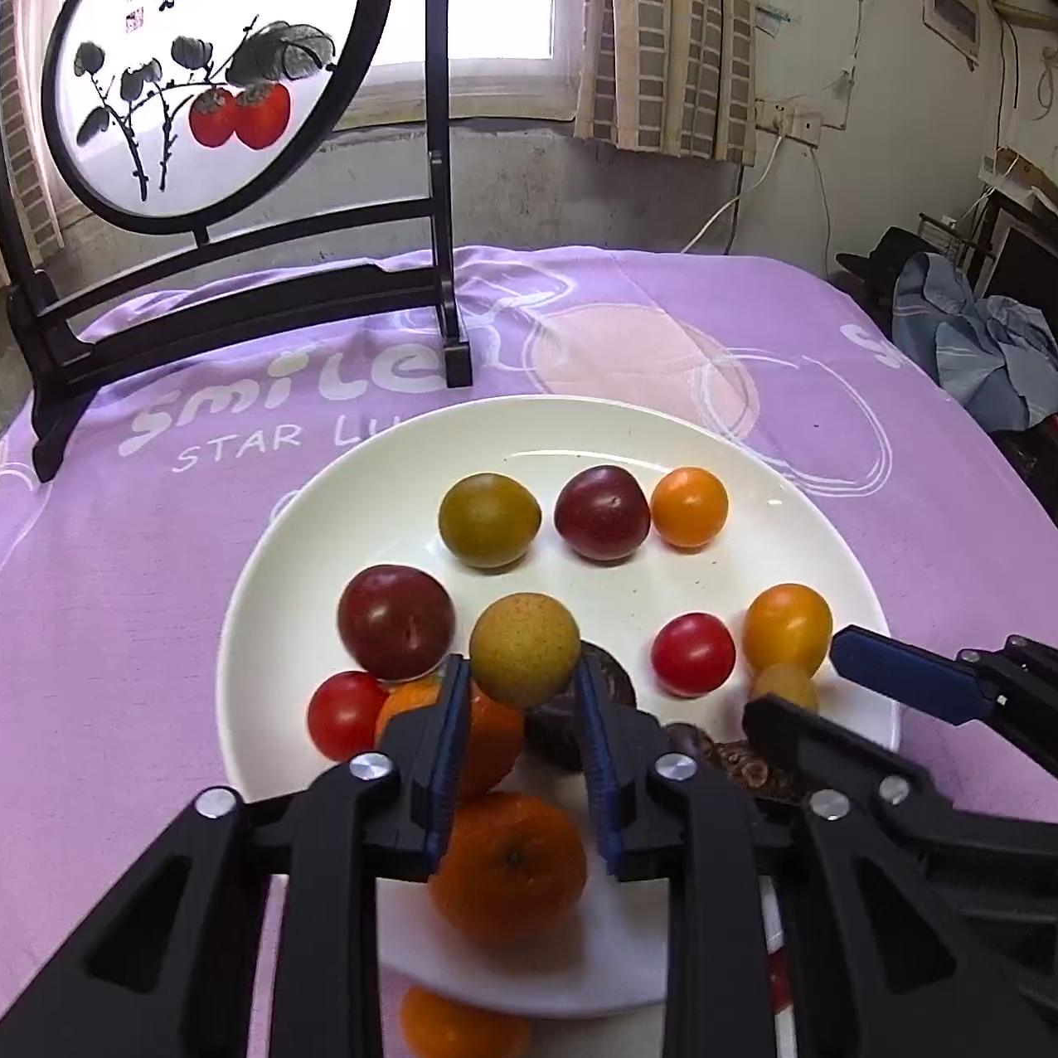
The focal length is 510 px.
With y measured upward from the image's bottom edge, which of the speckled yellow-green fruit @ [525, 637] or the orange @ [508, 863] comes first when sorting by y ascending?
the orange
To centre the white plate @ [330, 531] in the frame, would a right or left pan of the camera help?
left
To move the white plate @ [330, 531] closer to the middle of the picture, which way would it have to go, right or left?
right
